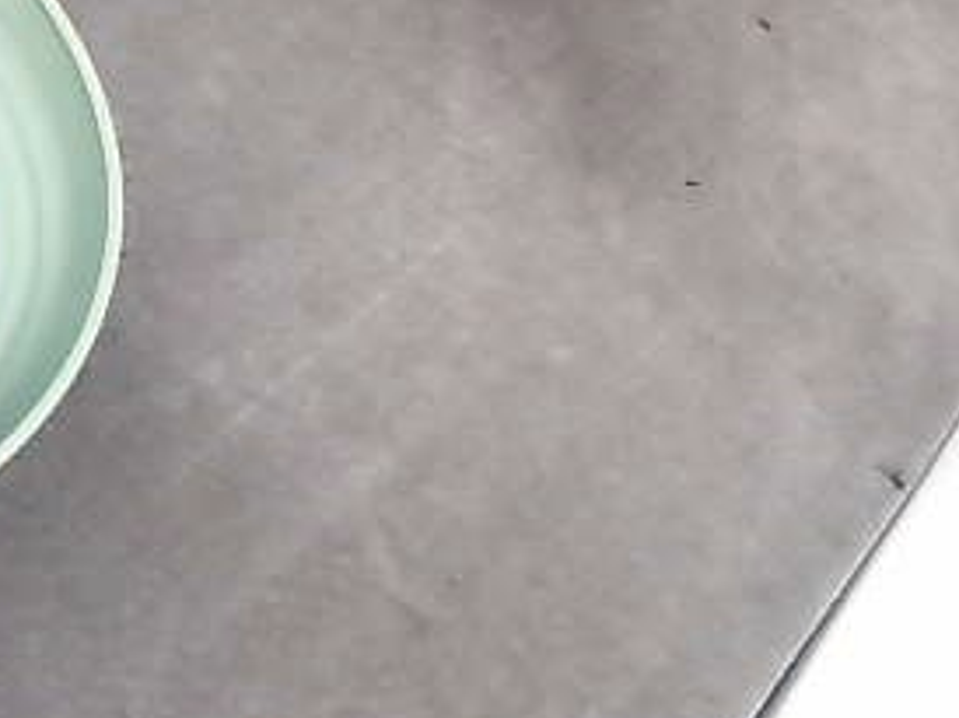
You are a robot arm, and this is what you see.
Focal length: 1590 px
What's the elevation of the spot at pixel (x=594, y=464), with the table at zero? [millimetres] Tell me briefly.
It's 0 millimeters up.
